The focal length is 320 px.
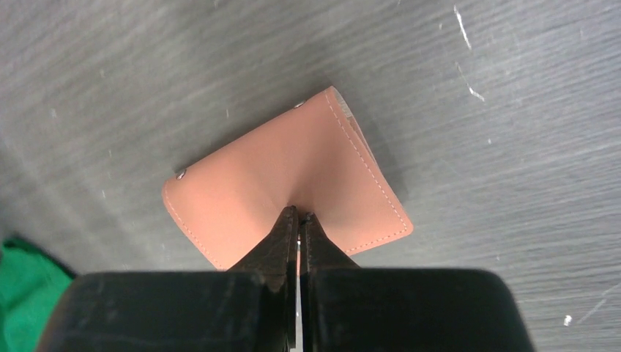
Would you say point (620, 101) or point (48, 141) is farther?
point (48, 141)

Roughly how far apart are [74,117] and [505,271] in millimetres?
248

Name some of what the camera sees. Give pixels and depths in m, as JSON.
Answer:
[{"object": "card holder", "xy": [292, 166], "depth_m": 0.140}]

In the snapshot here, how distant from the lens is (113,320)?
1.22 inches

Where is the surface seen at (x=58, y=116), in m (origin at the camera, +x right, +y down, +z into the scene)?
(-0.138, -0.035, 0.174)

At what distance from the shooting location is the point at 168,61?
0.480 feet

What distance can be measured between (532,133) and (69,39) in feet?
0.702

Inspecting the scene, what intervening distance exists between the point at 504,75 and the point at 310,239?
0.325ft

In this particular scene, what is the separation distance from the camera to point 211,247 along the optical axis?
16.5cm

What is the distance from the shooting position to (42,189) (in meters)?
0.205

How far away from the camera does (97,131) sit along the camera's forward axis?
17.3 centimetres

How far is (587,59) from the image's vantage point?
0.115 meters

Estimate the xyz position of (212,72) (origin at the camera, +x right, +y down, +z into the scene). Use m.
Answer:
(-0.043, -0.049, 0.145)

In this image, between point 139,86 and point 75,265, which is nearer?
point 139,86

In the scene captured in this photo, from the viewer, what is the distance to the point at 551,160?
13.5cm

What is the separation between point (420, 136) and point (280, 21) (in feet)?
0.253

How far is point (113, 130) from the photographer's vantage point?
0.562ft

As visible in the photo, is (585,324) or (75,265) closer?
(585,324)
